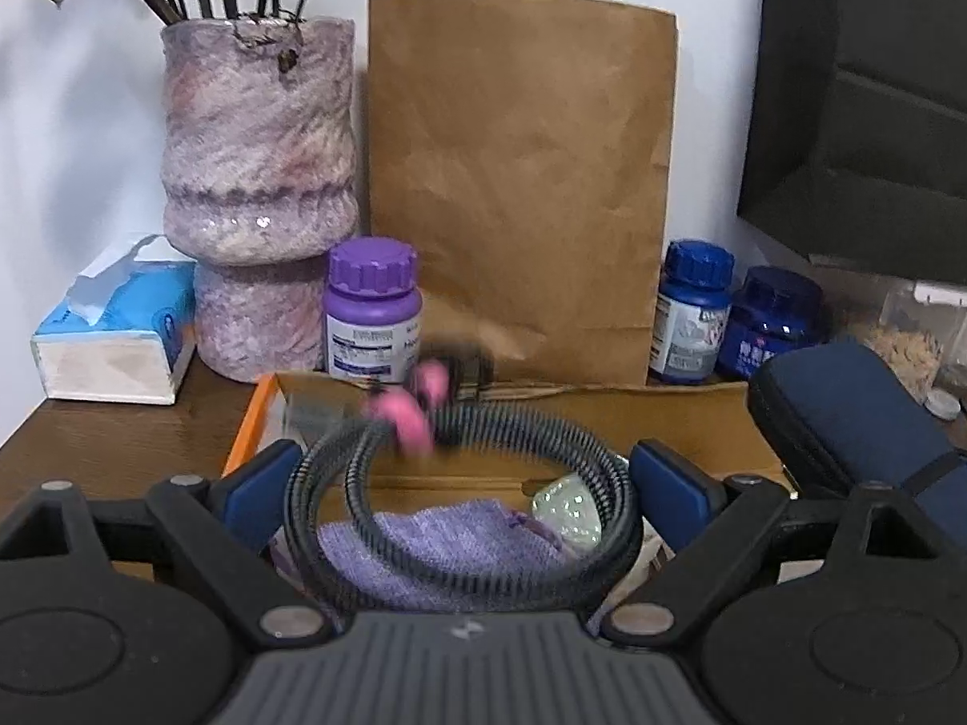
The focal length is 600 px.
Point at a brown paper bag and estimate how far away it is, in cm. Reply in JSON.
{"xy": [519, 114], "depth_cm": 35.7}
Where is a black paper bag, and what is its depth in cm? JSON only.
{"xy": [915, 50], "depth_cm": 28.8}
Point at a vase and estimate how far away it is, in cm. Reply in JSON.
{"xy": [262, 154], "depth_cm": 31.7}
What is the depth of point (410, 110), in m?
0.37
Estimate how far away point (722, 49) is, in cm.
39.9
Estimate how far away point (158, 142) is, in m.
0.44
